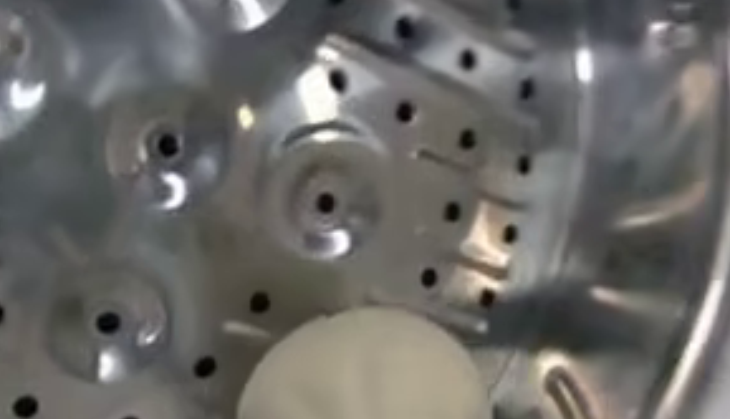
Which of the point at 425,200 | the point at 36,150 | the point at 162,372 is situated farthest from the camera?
the point at 425,200

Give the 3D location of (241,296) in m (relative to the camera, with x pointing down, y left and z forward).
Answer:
(0.025, 0.036, 0.238)

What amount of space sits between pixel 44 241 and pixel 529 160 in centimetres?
15.0

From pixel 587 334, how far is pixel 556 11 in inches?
4.02

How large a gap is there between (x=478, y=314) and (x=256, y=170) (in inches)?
3.49

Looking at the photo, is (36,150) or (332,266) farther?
(332,266)

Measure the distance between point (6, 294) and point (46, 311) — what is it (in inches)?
0.44

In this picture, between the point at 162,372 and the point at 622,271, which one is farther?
the point at 622,271

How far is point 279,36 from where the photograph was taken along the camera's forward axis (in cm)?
23.5

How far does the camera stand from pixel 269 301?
244 mm

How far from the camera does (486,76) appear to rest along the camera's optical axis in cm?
26.3

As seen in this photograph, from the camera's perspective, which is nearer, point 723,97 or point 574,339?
point 723,97

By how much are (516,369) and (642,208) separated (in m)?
0.066

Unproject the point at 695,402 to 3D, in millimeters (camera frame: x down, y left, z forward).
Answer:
(60, -103, 260)

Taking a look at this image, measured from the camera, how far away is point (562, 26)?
0.864 feet

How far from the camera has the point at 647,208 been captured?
0.262 metres

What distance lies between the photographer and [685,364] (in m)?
0.259

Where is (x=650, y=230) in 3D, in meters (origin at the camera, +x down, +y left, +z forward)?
(0.007, -0.088, 0.262)

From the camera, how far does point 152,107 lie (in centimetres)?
22.2

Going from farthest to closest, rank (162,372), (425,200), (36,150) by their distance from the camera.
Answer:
(425,200) > (162,372) > (36,150)

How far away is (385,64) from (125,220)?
3.47 inches

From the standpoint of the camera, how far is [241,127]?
0.765ft

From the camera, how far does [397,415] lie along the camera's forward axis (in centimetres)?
22.4
